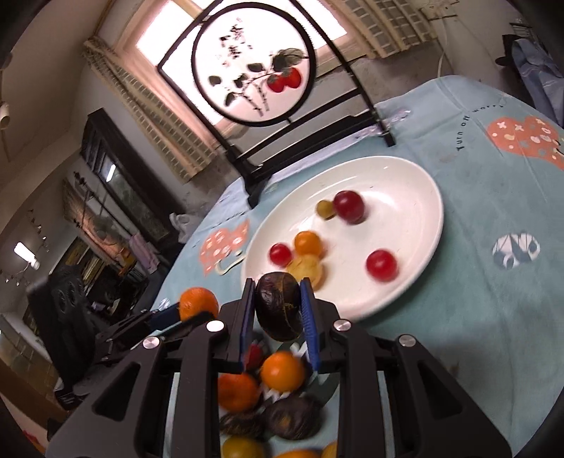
Estimate the distance from the camera to the dark brown fruit at (279, 306). Give it in mm. 106 mm.
Distance from camera to the spot at (263, 298): does it exceed 50 mm? Yes or no? Yes.
Could you estimate how far the spot at (129, 194) is from the camera? Give it in mm. 1455 mm.
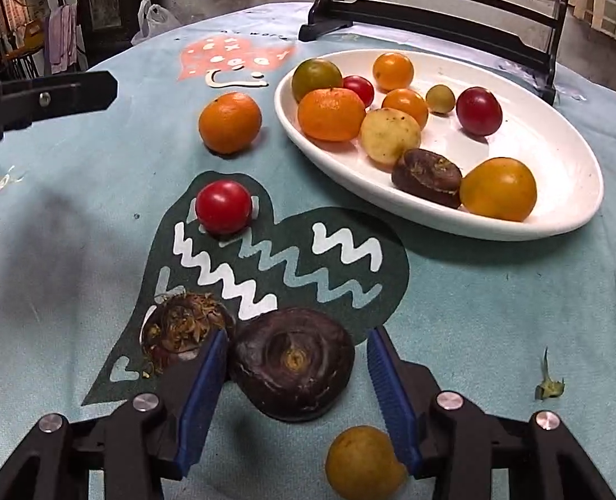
Estimate the distance from the camera to the red tomato at (223, 206). Give it in mm. 173 mm.
Distance from camera to the dark brown round fruit at (292, 362): does it exceed 50 mm? Yes or no? Yes.
Could you estimate how far the orange mandarin at (230, 122) is from the camera? Give it in mm. 214 mm.
